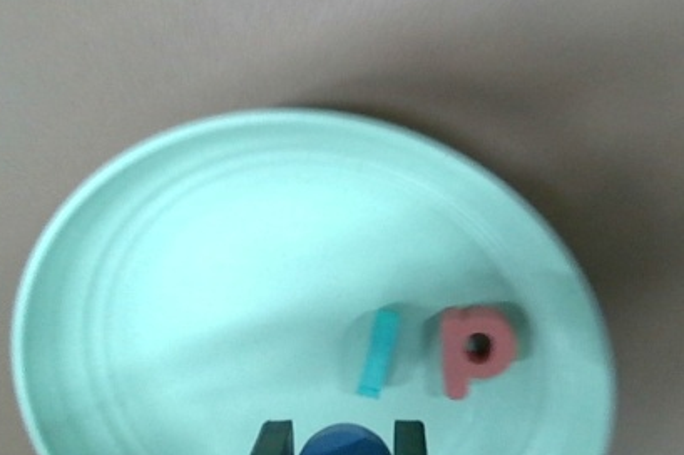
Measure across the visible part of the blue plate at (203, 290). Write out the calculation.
Real size ≈ 18.2 cm
Edge pixels: (13, 323), (597, 314)
Size in the image = √((597 − 13)² + (323 − 314)²) = 584 px
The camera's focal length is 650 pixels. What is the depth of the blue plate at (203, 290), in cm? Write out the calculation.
Distance from the camera = focal length × real size ÷ size in the image = 650 × 18.2 ÷ 584 = 20.3 cm
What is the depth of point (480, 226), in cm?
19.8
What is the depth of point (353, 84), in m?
0.20
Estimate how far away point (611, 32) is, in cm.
19.1
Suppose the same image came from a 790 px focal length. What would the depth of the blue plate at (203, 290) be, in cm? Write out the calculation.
Distance from the camera = focal length × real size ÷ size in the image = 790 × 18.2 ÷ 584 = 24.6 cm
